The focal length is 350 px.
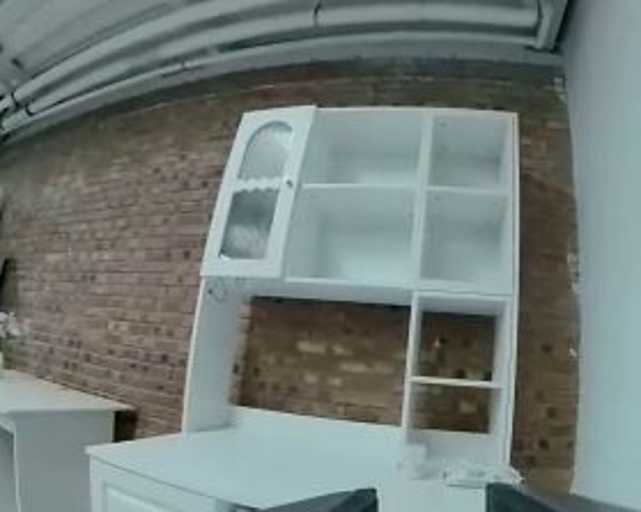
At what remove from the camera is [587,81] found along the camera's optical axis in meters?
1.090

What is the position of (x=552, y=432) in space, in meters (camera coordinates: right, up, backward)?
(0.779, -0.600, -0.901)

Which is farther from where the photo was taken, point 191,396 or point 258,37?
point 258,37

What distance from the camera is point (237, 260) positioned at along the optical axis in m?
1.128

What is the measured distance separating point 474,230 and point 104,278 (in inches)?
68.55

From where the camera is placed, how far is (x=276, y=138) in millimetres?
1259

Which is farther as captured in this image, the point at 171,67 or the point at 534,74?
the point at 171,67

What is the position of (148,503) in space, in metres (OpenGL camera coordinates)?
(-0.404, -0.499, -0.628)

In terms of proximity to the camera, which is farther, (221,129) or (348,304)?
(221,129)

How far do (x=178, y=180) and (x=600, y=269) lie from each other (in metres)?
1.868

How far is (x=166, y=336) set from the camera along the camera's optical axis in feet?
4.941

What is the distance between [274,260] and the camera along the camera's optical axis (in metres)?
1.084

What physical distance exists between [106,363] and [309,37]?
1786 mm

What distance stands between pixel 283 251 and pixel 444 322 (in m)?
0.603

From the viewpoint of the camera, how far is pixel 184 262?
5.224 ft

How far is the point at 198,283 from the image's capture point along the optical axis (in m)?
1.534

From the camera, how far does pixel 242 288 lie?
1.210 metres

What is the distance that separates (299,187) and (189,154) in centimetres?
91.4

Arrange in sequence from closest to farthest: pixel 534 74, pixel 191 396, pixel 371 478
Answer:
pixel 371 478, pixel 191 396, pixel 534 74

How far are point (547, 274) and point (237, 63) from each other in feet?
6.248

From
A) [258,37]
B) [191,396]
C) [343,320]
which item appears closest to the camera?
[191,396]

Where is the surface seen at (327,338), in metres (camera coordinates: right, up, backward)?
(0.019, -0.303, -1.271)

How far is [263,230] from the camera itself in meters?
1.143
